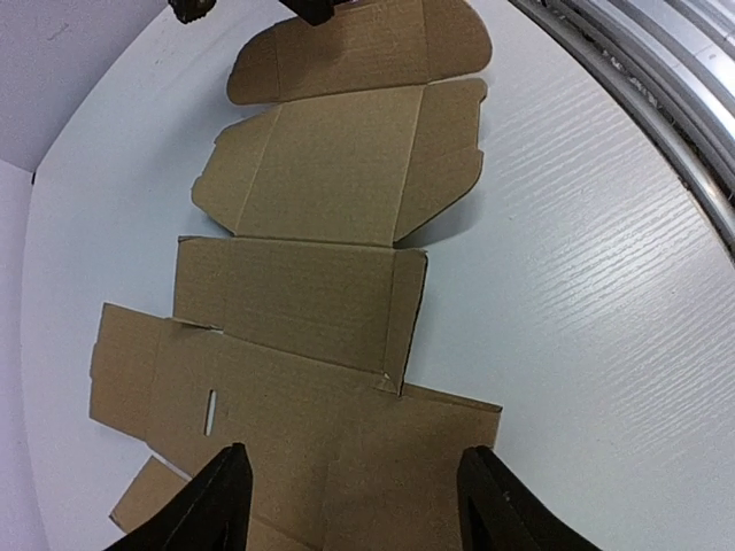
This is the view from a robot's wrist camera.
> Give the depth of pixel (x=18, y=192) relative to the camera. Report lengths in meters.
0.560 m.
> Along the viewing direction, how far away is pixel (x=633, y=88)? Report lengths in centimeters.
14.8 cm.
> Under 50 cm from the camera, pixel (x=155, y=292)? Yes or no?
Yes.
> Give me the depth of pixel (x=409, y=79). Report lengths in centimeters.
20.5 cm.
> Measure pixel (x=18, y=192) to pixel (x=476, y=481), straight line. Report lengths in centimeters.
86.3 cm.
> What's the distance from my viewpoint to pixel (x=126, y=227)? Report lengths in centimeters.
31.7 cm.
